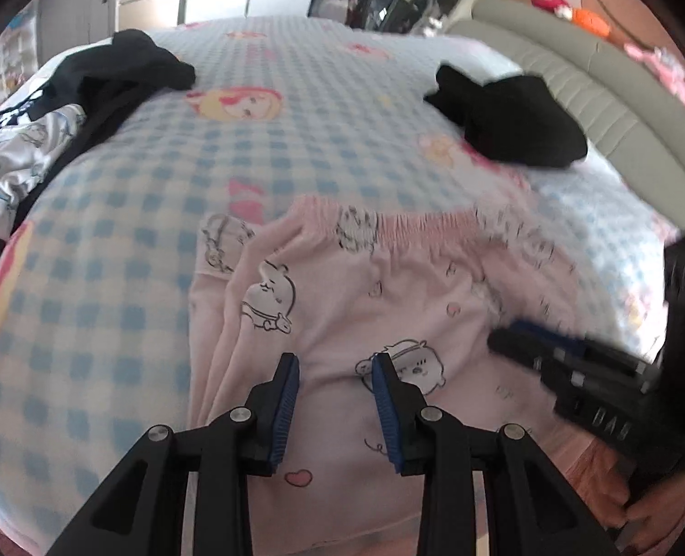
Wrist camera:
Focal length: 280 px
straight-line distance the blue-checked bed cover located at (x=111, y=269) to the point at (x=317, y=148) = 18.9 centimeters.
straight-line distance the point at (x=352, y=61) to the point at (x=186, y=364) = 65.7 centimeters.
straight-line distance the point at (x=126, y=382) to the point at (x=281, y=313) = 7.8 centimeters.
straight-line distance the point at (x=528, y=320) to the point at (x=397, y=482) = 14.1 centimeters.
